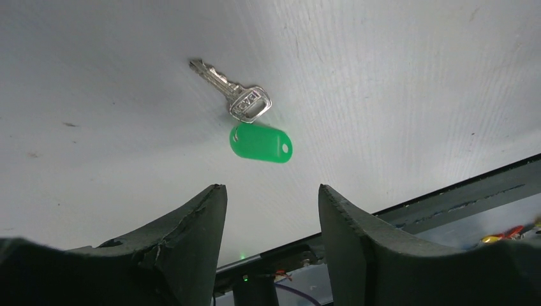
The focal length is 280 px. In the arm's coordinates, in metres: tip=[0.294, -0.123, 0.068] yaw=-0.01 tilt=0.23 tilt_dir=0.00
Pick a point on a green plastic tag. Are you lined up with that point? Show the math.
Green plastic tag: pixel (259, 143)
Where the gripper would land: (258, 139)
Offset right in the image ≈ 0.000 m
Offset up in the image ≈ -0.003 m
Image right, in the arm's axes = (cos(yaw), sin(yaw)) = (cos(-0.01), sin(-0.01)) = (1.000, -0.010)
Image up, in the arm's axes = (-sin(yaw), cos(yaw)) = (0.010, 1.000)
Move = offset right * image right + offset up * image up = 0.000 * (1.000, -0.010) + (-0.003) * (0.010, 1.000) = (0.000, -0.003) m
New position = tip + move = (0.294, -0.123) + (0.000, -0.003) = (0.294, -0.126) m
Length of the move = sqrt(0.000^2 + (-0.003)^2) = 0.003 m
Lined up (within 0.02 m)? 0.003 < 0.02, so yes
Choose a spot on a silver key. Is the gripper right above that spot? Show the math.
Silver key: pixel (249, 100)
Where the gripper would land: (258, 139)
Offset right in the image ≈ -0.002 m
Offset up in the image ≈ 0.022 m
Image right, in the arm's axes = (cos(yaw), sin(yaw)) = (cos(-0.01), sin(-0.01)) = (1.000, -0.010)
Image up, in the arm's axes = (-sin(yaw), cos(yaw)) = (0.010, 1.000)
Move = offset right * image right + offset up * image up = -0.002 * (1.000, -0.010) + 0.022 * (0.010, 1.000) = (-0.002, 0.022) m
New position = tip + move = (0.294, -0.123) + (-0.002, 0.022) = (0.292, -0.101) m
Length of the move = sqrt((-0.002)^2 + 0.022^2) = 0.022 m
Lined up (within 0.02 m)? 0.022 >= 0.02, so no
